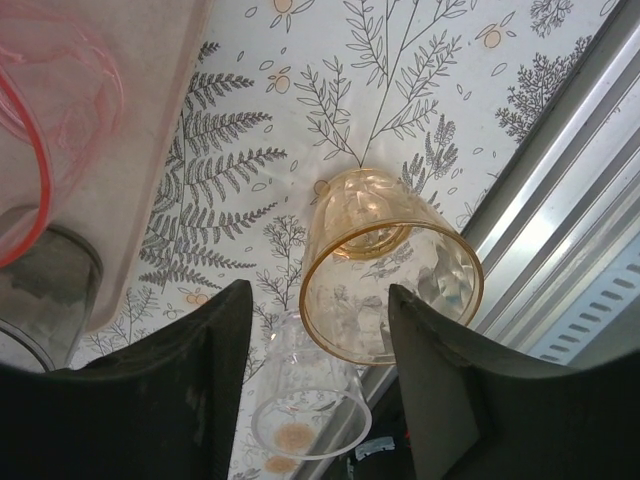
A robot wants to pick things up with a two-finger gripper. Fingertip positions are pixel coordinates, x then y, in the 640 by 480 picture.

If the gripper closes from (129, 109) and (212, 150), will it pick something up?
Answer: Yes

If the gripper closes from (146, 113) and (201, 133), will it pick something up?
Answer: Yes

